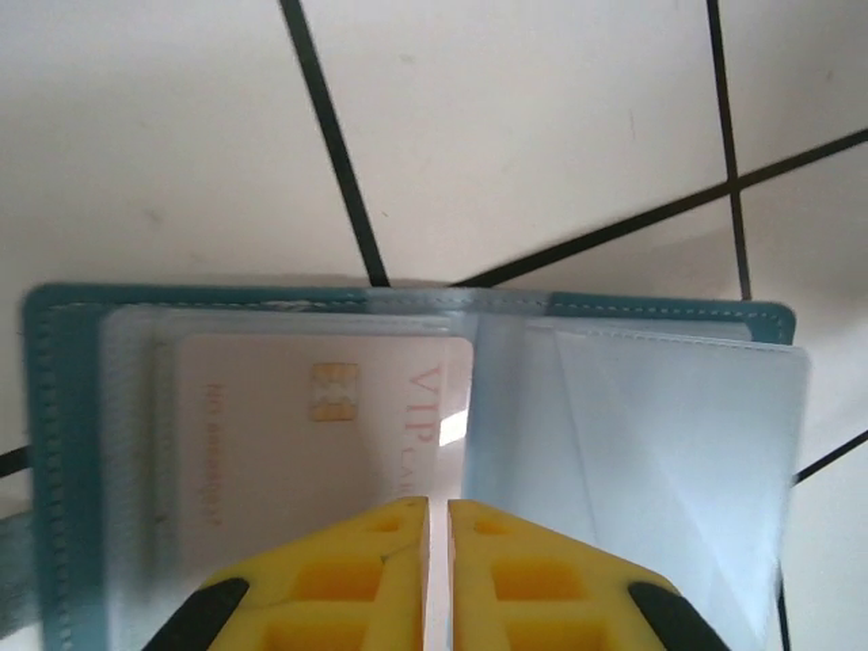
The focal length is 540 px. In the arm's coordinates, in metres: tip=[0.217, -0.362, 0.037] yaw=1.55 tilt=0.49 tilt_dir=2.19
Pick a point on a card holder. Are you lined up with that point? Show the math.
Card holder: pixel (61, 448)
Going straight down, the gripper lands at: (407, 484)
Offset right in the image ≈ -0.060 m
Offset up in the image ≈ 0.013 m
Image right, in the arm's axes = (cos(yaw), sin(yaw)) = (cos(1.55), sin(1.55)) = (0.021, 1.000)
Image up, in the arm's axes = (-sin(yaw), cos(yaw)) = (-1.000, 0.021)
Move = offset right · image right + offset up · image up = -0.060 · (0.021, 1.000) + 0.013 · (-1.000, 0.021) = (-0.014, -0.060) m
Target = tip + move = (0.217, -0.362) + (-0.014, -0.060) = (0.203, -0.422) m
Length of the move = √((-0.014)² + (-0.060)²) = 0.062 m
Lined up (within 0.02 m)? 0.062 ≥ 0.02, so no
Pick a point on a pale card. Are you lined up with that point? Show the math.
Pale card: pixel (311, 434)
Going straight down, the gripper lands at: (407, 484)
Offset right in the image ≈ -0.018 m
Offset up in the image ≈ 0.013 m
Image right, in the arm's axes = (cos(yaw), sin(yaw)) = (cos(1.55), sin(1.55)) = (0.021, 1.000)
Image up, in the arm's axes = (-sin(yaw), cos(yaw)) = (-1.000, 0.021)
Move = offset right · image right + offset up · image up = -0.018 · (0.021, 1.000) + 0.013 · (-1.000, 0.021) = (-0.013, -0.018) m
Target = tip + move = (0.217, -0.362) + (-0.013, -0.018) = (0.204, -0.380) m
Length of the move = √((-0.013)² + (-0.018)²) = 0.022 m
Lined up (within 0.02 m)? 0.022 ≥ 0.02, so no
